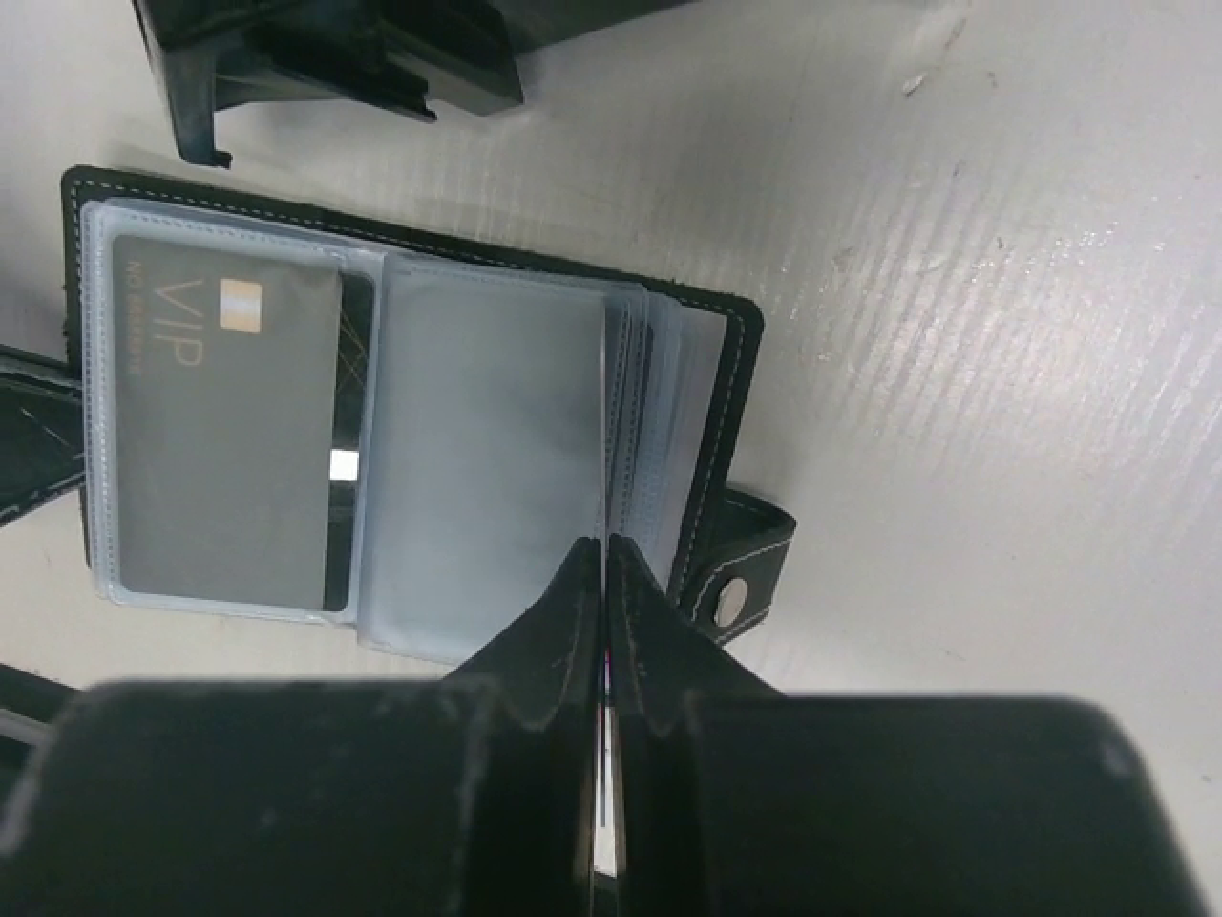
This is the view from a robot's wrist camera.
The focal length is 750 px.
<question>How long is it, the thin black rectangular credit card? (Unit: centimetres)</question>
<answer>8.3 cm</answer>
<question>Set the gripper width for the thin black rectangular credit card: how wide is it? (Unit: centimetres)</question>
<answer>5.4 cm</answer>
